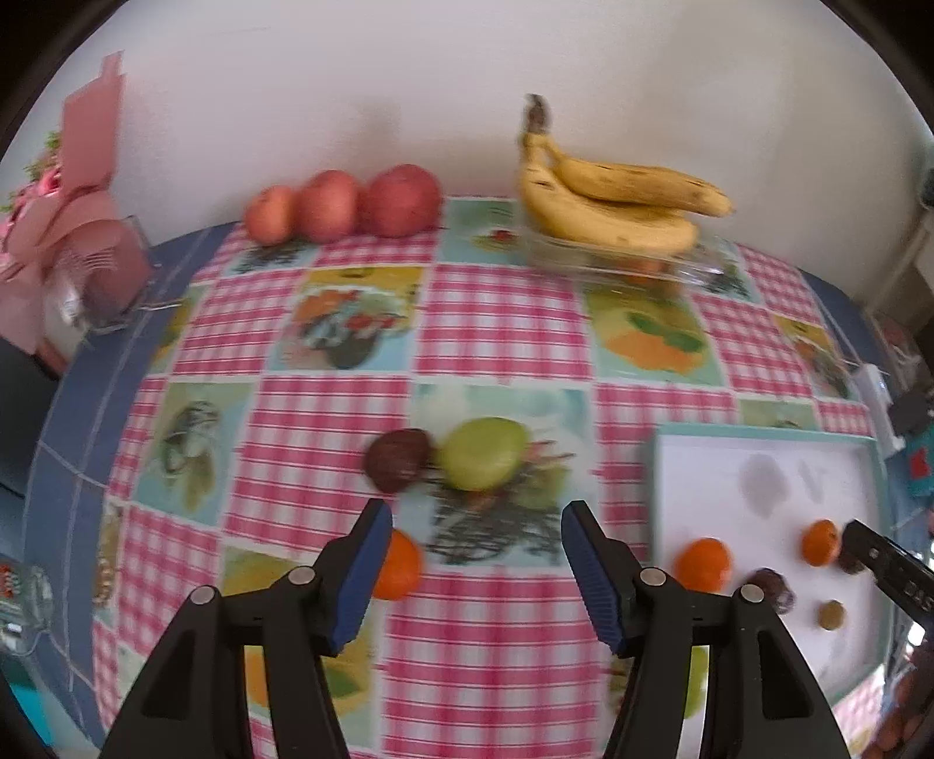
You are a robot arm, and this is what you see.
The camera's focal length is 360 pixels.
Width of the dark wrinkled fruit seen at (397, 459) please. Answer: 3.8 cm
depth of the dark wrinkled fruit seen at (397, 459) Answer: 17.8 cm
